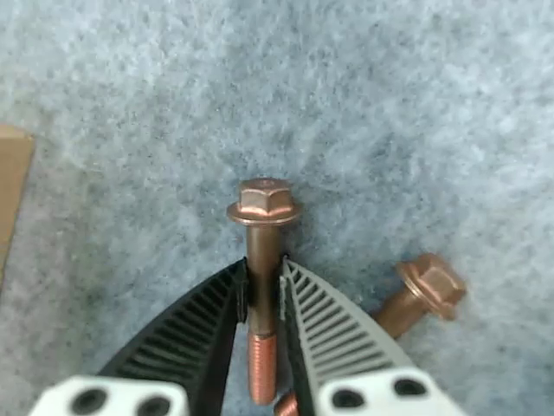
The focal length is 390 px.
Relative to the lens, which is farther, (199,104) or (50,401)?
(199,104)

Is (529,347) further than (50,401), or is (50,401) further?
(529,347)

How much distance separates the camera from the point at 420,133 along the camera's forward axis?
0.109 metres

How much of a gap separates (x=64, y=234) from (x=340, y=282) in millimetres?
91

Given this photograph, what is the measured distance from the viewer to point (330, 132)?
11.1 cm

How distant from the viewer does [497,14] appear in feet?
0.328

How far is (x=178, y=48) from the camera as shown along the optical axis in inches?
4.34

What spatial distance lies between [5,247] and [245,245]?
8.0cm

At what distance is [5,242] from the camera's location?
0.420 feet

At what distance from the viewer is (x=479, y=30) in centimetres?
10.1

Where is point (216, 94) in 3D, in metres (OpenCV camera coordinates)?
(-0.017, -0.032, 0.112)

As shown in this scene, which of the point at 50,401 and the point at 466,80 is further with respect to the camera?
the point at 466,80

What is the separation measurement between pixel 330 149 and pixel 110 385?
0.257 ft

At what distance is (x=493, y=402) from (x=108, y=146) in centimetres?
14.6

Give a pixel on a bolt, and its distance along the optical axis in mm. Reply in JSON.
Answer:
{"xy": [261, 247], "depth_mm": 109}

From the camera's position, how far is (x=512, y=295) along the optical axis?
0.117 m

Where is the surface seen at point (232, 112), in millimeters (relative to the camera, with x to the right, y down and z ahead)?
(-13, -27, 113)

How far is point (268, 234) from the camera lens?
10.7 cm
